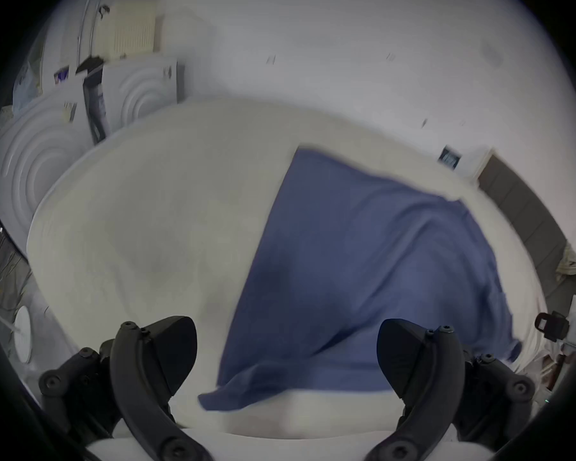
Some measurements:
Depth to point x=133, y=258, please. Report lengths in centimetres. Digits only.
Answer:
17.9
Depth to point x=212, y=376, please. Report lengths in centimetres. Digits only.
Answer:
12.4
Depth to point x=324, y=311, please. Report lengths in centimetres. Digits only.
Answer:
18.5
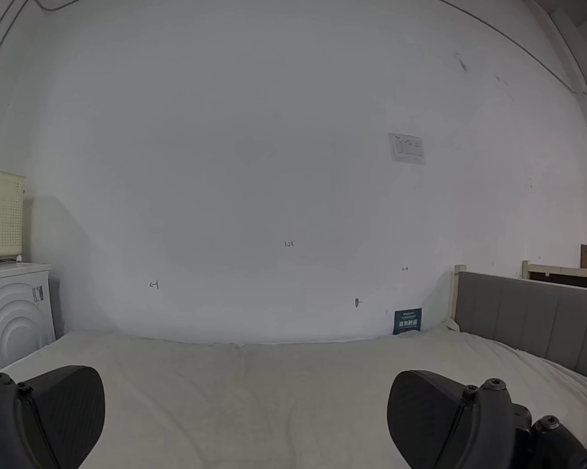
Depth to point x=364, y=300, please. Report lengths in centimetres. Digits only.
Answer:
120.5
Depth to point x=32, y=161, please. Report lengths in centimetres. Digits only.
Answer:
95.7
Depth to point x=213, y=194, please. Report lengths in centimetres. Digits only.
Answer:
112.1
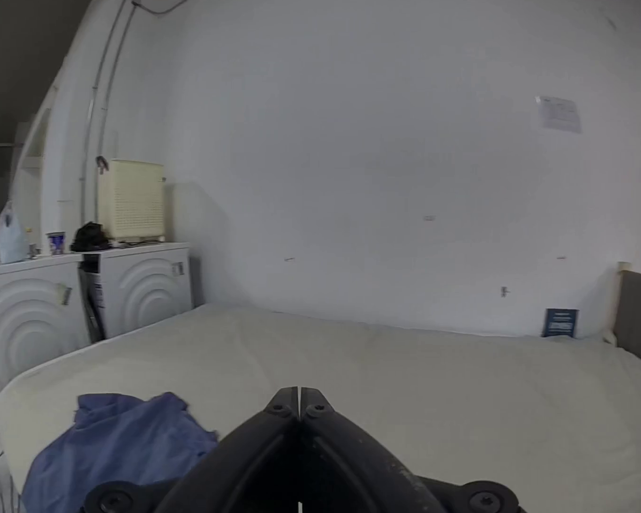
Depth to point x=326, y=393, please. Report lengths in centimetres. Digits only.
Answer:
58.1
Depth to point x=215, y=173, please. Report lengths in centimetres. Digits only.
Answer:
143.6
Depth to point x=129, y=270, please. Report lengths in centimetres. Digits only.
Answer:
102.2
